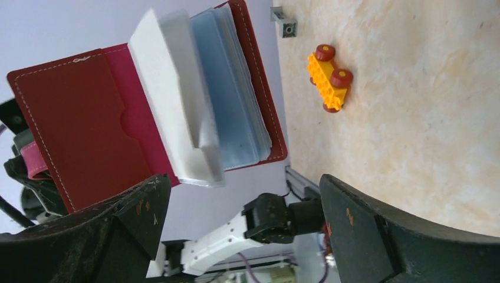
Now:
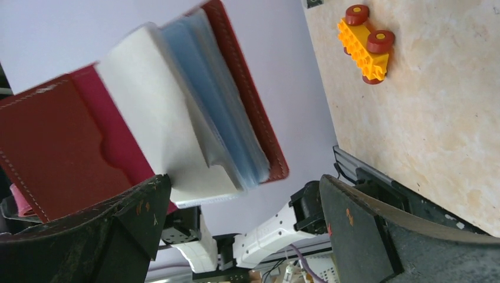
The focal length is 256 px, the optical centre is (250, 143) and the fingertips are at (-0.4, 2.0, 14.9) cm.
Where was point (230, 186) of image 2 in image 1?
[209, 174]
